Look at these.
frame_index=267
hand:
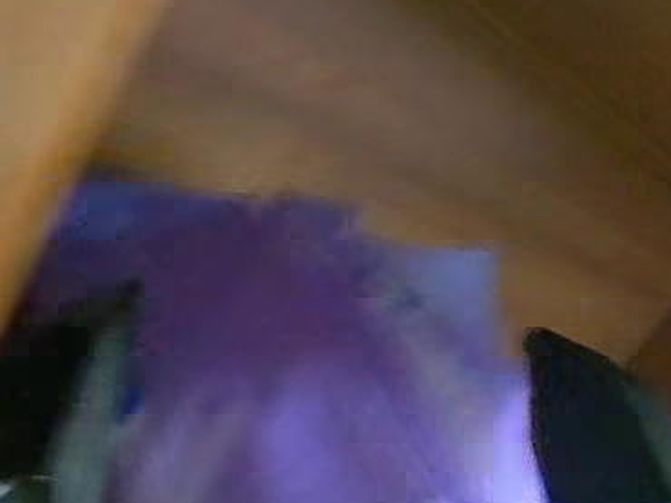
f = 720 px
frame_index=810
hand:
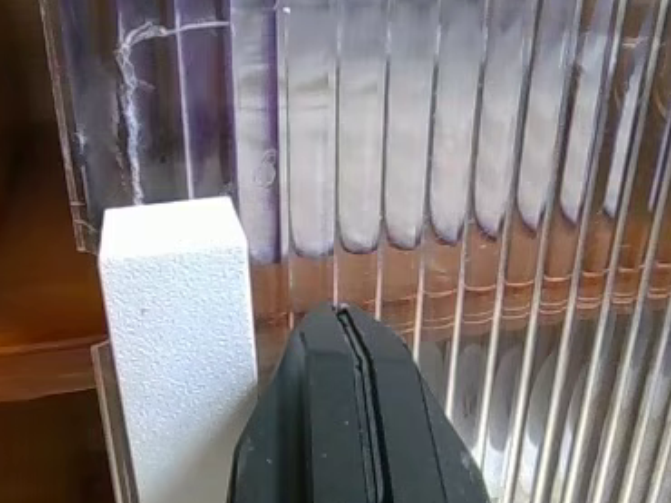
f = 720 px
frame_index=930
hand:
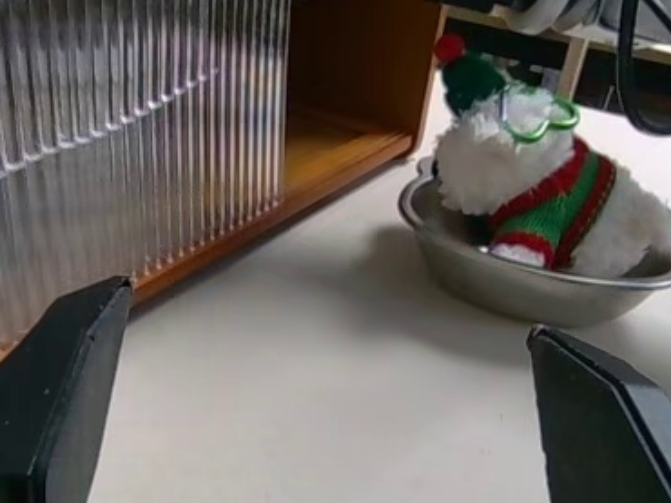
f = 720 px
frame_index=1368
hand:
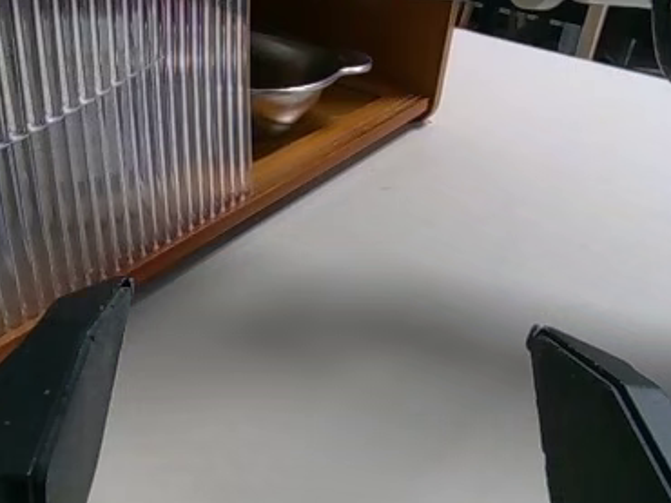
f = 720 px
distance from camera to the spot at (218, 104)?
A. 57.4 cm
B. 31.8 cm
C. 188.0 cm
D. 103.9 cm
B
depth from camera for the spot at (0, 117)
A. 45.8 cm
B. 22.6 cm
B
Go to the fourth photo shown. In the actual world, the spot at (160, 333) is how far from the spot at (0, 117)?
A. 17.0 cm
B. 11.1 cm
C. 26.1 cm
B
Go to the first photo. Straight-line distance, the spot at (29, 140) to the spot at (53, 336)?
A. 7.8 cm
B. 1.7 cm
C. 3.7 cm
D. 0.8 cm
C
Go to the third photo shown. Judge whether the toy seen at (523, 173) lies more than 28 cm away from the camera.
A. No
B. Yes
B
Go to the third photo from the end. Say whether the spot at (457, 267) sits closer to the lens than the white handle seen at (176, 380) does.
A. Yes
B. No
B
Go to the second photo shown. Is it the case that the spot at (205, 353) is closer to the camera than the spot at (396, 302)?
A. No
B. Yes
B
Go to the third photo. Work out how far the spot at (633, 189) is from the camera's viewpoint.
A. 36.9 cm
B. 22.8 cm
A
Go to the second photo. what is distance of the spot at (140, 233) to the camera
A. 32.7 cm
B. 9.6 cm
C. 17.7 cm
B
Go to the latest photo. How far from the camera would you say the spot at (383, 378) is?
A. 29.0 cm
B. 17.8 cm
A
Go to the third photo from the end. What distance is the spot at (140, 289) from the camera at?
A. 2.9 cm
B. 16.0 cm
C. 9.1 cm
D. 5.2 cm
C
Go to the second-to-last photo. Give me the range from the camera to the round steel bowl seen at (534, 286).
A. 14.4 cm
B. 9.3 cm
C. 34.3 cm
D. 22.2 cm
C
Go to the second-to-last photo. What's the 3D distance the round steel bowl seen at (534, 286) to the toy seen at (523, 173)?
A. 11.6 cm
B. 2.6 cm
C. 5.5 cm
C
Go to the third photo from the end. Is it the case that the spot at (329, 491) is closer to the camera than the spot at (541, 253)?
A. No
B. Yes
B
